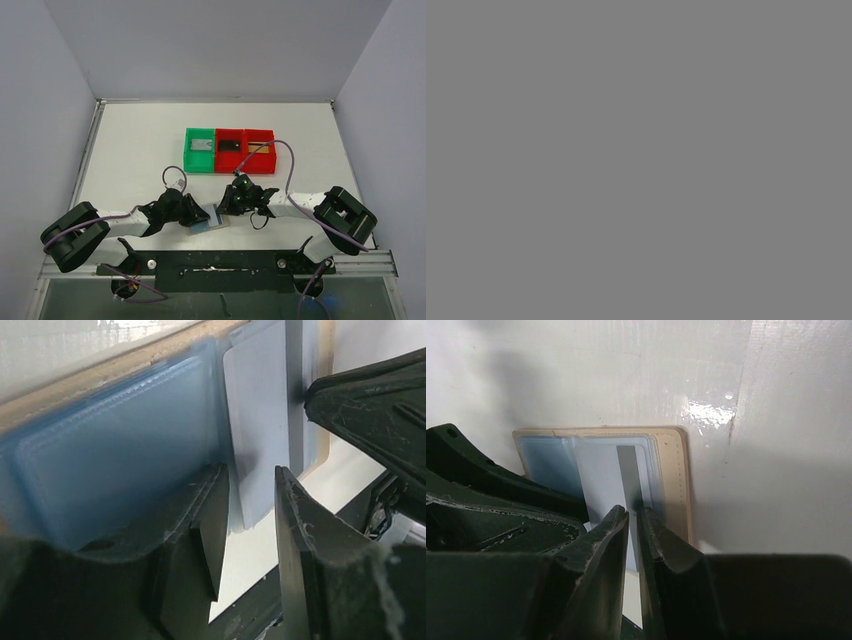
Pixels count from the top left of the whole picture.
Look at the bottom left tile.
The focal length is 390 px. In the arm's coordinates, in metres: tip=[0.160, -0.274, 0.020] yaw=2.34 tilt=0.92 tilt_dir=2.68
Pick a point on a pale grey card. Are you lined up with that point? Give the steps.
Pale grey card: at (257, 403)
Going straight down, the gripper lands at: (229, 458)
Error right in the picture ≈ 0.018 m
Error up in the picture ≈ 0.017 m
Picture right, in the arm's axes = (cos(yaw), sin(yaw)) = (cos(2.34), sin(2.34)) = (-0.696, 0.718)
Picture up, in the arm's axes = (-sin(yaw), cos(yaw)) = (-0.718, -0.696)
Move = error right × picture right + error up × picture up = 0.018 × (-0.696, 0.718) + 0.017 × (-0.718, -0.696) = (-0.025, 0.001) m
Goal = tip + move = (0.160, -0.274) + (-0.025, 0.001) = (0.135, -0.273) m
Length of the move = √((-0.025)² + 0.001²) = 0.025 m
Lined up (within 0.02 m)? 0.025 ≥ 0.02, so no
